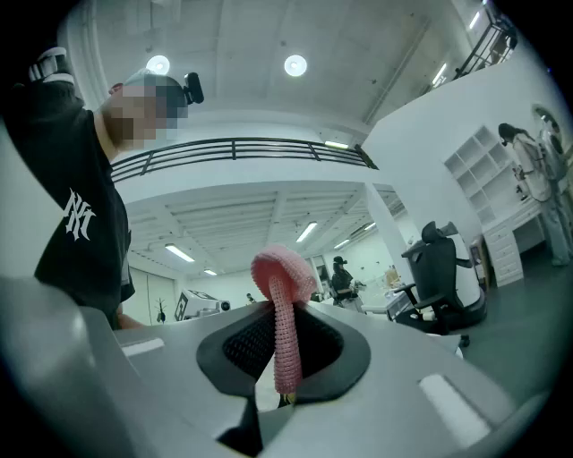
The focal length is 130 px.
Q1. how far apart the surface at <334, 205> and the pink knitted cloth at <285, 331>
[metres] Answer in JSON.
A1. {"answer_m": 3.87}

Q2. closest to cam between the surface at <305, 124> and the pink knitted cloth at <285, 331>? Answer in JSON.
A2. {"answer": "pink knitted cloth at <285, 331>"}

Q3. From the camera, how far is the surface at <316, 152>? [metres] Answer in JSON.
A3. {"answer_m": 2.80}

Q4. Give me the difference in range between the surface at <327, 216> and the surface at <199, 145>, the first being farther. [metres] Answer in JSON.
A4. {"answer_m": 2.16}

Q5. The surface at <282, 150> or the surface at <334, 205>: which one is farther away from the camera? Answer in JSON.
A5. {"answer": "surface at <334, 205>"}

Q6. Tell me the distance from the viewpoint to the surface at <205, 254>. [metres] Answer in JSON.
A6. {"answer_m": 3.94}

